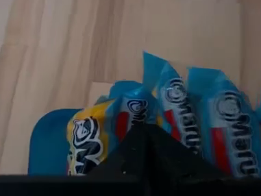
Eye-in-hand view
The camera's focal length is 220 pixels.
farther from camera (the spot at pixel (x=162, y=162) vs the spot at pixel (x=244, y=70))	The spot at pixel (x=244, y=70)
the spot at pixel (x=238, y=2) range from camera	214 mm
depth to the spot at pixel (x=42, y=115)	197 mm
